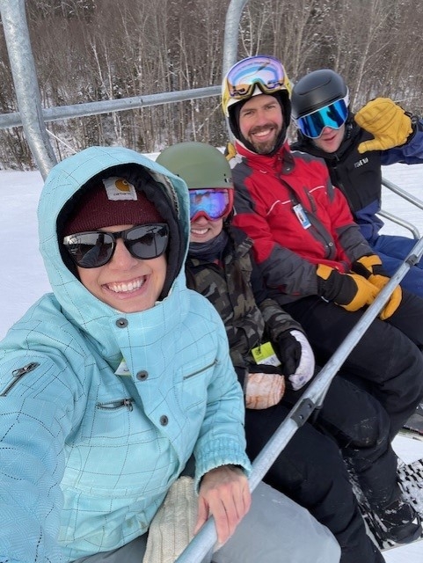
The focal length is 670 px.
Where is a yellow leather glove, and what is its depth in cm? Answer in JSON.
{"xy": [379, 281], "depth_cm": 190.5}
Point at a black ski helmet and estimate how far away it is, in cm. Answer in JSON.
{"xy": [317, 91], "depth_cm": 209.5}
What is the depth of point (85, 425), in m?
1.173
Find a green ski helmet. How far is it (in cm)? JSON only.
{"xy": [201, 178], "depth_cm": 162.3}
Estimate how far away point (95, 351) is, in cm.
120.7
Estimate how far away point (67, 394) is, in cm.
111.0
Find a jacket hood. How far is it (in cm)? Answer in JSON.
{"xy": [73, 187], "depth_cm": 116.3}
